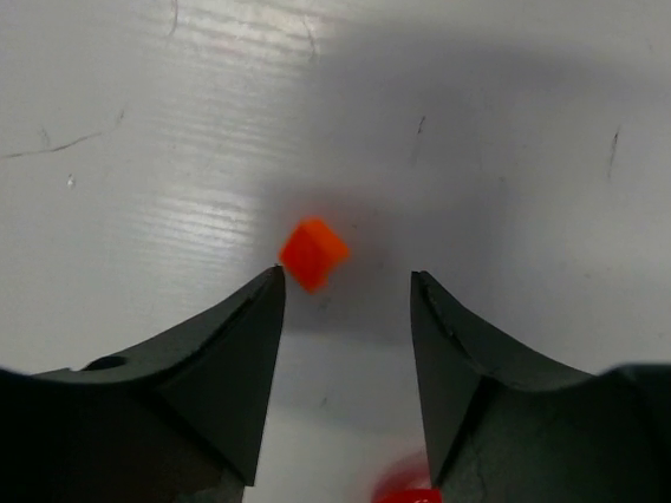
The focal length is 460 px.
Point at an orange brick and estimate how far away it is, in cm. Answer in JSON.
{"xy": [313, 253], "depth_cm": 15.6}
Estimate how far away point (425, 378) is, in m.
0.114
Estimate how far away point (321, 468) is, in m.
0.184
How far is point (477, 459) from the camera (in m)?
0.066
